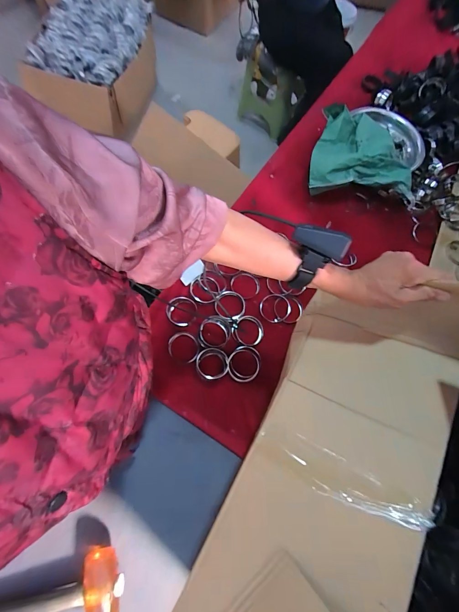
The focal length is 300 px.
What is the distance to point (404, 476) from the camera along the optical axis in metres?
0.39

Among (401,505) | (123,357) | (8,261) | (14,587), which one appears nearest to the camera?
(8,261)

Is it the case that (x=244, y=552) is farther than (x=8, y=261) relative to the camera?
Yes

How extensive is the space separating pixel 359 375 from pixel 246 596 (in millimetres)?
323

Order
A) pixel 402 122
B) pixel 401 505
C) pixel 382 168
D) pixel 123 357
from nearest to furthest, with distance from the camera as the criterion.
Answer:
pixel 123 357 < pixel 401 505 < pixel 382 168 < pixel 402 122

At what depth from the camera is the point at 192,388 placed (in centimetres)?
66.7

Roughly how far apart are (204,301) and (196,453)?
33.7 cm

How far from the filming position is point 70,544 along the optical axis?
0.57 m

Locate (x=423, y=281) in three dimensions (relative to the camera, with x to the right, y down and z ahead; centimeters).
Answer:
(25.5, -3.2, 39.2)

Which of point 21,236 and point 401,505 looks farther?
point 401,505

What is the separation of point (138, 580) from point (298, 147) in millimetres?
1114

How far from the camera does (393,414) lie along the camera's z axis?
1.413 feet

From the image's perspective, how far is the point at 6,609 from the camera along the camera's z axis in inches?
20.26

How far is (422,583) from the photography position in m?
0.38

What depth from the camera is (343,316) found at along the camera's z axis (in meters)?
0.51

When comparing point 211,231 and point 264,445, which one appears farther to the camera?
point 264,445

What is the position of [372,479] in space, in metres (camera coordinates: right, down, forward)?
(0.188, 0.230, 0.394)

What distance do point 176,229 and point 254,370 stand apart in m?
0.46

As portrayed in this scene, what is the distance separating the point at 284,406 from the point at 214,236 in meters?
0.28

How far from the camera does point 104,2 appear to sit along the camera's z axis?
1.58m

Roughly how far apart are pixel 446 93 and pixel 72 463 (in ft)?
4.26

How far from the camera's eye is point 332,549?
14.19 inches

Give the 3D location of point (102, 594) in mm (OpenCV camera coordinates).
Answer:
(-217, 495, 512)
